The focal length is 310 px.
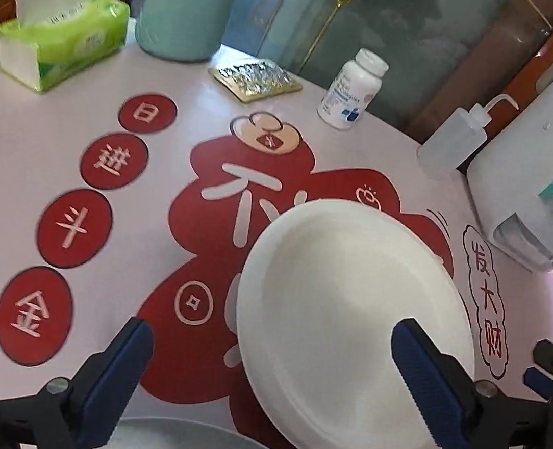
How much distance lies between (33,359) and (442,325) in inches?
12.76

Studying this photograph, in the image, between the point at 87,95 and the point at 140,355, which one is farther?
the point at 87,95

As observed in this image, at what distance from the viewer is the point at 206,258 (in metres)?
0.21

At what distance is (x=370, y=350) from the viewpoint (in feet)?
0.74

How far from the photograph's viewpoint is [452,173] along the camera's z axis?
1.548 feet

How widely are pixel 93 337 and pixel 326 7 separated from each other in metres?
0.47

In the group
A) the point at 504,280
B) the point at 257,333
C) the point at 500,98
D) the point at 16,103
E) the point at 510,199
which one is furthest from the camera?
the point at 504,280

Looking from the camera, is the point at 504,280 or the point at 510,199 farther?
the point at 504,280

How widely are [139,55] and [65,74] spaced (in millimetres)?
100

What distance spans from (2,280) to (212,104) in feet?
0.84

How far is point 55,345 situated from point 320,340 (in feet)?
0.58

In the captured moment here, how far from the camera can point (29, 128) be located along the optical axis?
0.20m

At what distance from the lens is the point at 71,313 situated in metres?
0.15

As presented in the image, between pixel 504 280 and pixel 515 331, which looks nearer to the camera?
pixel 515 331

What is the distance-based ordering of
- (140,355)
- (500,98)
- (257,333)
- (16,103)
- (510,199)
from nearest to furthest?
(140,355) → (257,333) → (16,103) → (500,98) → (510,199)

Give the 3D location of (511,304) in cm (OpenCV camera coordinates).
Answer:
(34.8, 11.4, 35.6)

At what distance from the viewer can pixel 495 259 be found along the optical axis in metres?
0.39

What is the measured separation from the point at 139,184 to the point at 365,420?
24.3cm

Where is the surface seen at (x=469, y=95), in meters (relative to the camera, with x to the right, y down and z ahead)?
(0.328, -0.223, 0.427)

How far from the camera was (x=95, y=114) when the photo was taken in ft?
0.79

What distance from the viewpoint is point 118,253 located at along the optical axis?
7.39 inches

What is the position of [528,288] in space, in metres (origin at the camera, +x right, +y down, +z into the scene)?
(0.445, 0.106, 0.411)

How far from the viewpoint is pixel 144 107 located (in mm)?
268
